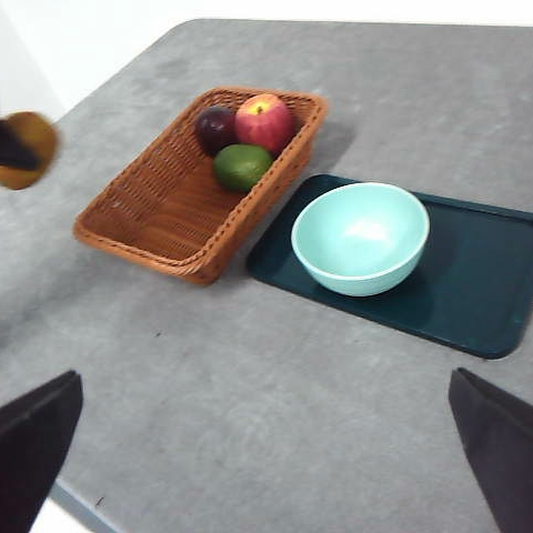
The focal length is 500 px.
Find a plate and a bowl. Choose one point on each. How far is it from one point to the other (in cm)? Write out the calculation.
Plate: pixel (489, 277), depth ~ 44.4 cm
Bowl: pixel (361, 237), depth ~ 49.5 cm
Difference in the image plane ~ 10.9 cm
Depth difference = 49.5 - 44.4 = 5.1 cm
Total distance = sqrt(difference in the image plane**2 + depth difference**2) = sqrt(10.9**2 + 5.1**2) = 12.0 cm
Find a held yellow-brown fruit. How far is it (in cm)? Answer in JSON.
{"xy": [38, 130], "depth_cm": 43.0}
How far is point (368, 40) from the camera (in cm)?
77.2
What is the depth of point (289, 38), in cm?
84.5
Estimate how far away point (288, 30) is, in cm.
86.5
